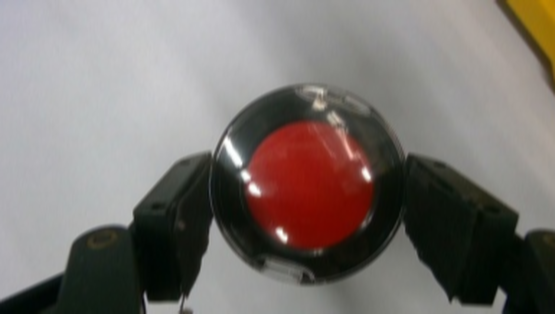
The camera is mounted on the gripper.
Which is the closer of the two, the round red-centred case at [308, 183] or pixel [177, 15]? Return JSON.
{"estimate": "round red-centred case at [308, 183]"}
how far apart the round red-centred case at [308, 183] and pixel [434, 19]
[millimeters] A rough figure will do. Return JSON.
{"estimate_mm": 156}
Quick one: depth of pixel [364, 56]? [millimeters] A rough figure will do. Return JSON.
{"estimate_mm": 181}
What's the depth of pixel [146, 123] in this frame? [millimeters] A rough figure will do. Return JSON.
{"estimate_mm": 177}
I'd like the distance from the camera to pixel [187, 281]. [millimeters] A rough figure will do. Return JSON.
{"estimate_mm": 74}
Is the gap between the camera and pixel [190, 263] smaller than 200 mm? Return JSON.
{"estimate": true}
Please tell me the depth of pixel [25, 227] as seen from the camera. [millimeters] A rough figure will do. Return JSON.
{"estimate_mm": 173}
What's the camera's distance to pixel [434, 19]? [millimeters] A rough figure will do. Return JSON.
{"estimate_mm": 183}
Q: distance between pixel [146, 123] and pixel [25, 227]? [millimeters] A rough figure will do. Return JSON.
{"estimate_mm": 89}
